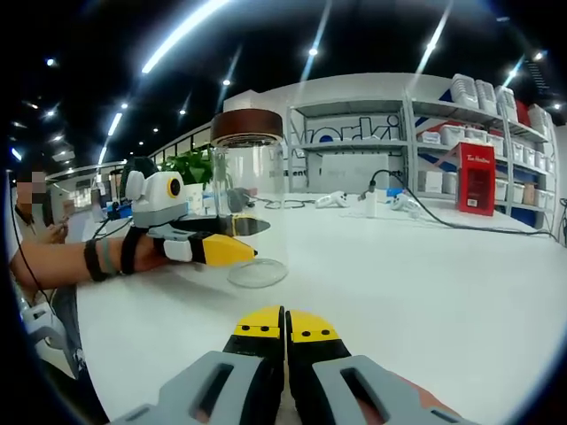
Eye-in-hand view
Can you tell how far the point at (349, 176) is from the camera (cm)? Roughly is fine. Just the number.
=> 113
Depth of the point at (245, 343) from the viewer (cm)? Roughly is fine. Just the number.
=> 7
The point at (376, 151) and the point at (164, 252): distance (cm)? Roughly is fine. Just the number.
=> 267
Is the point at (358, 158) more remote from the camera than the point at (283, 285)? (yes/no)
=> Yes
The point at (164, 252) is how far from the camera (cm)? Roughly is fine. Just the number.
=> 16
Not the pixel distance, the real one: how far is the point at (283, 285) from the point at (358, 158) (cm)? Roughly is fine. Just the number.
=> 110
